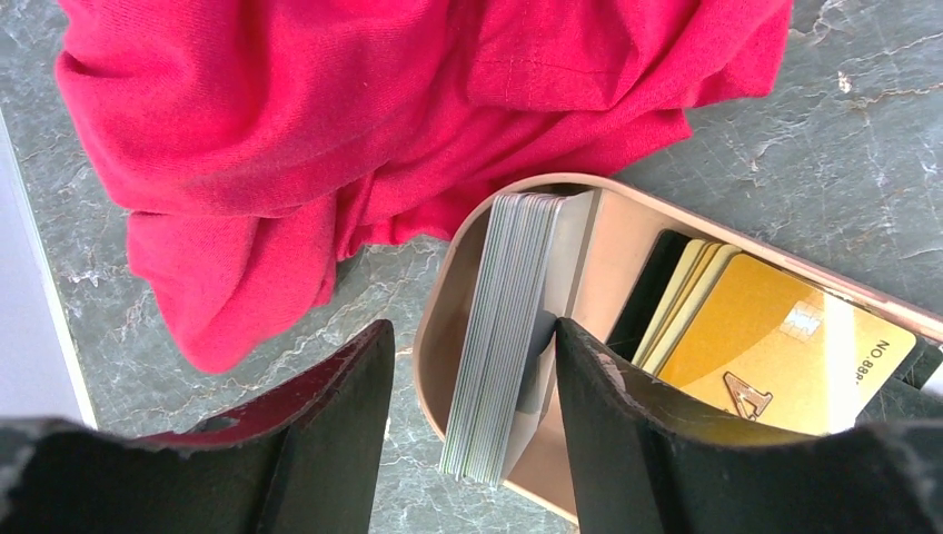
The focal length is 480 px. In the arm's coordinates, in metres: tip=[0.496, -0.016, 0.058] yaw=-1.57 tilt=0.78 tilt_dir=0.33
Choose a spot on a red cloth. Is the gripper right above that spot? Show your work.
Red cloth: at (303, 128)
Going straight down, the gripper lands at: (472, 328)
Gap right in the image: about -0.026 m
Gap up in the image: about 0.057 m
Image right, in the arm's axes = (cos(yaw), sin(yaw)) = (cos(-1.57), sin(-1.57)) = (0.001, -1.000)
Image up, in the arm's axes = (-sin(yaw), cos(yaw)) = (1.000, 0.001)
Move = gap right * image right + gap up * image up = -0.026 * (0.001, -1.000) + 0.057 * (1.000, 0.001) = (0.057, 0.026) m
Goal = tip + move = (0.496, -0.016) + (0.057, 0.026) = (0.553, 0.010) m
Length of the move = sqrt(0.057^2 + 0.026^2) = 0.063 m
Lined up (within 0.02 m)? 0.063 >= 0.02, so no
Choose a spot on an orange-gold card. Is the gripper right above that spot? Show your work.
Orange-gold card: at (784, 356)
Going straight down, the gripper lands at: (472, 328)
Gap right in the image: about 0.092 m
Gap up in the image: about -0.008 m
Image right, in the arm's axes = (cos(yaw), sin(yaw)) = (cos(-1.57), sin(-1.57)) = (0.001, -1.000)
Image up, in the arm's axes = (-sin(yaw), cos(yaw)) = (1.000, 0.001)
Move = gap right * image right + gap up * image up = 0.092 * (0.001, -1.000) + (-0.008) * (1.000, 0.001) = (-0.008, -0.092) m
Goal = tip + move = (0.496, -0.016) + (-0.008, -0.092) = (0.488, -0.108) m
Length of the move = sqrt((-0.008)^2 + (-0.092)^2) = 0.092 m
Lined up (within 0.02 m)? 0.092 >= 0.02, so no
